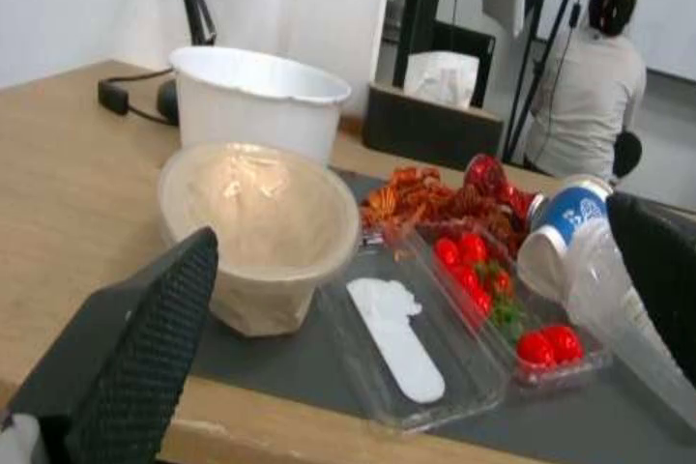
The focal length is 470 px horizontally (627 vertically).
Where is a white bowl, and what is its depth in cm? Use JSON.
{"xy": [242, 96], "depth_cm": 48.8}
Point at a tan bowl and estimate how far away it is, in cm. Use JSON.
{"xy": [283, 217], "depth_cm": 41.4}
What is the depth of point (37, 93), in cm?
63.5
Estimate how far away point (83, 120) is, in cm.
59.4
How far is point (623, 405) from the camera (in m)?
0.357
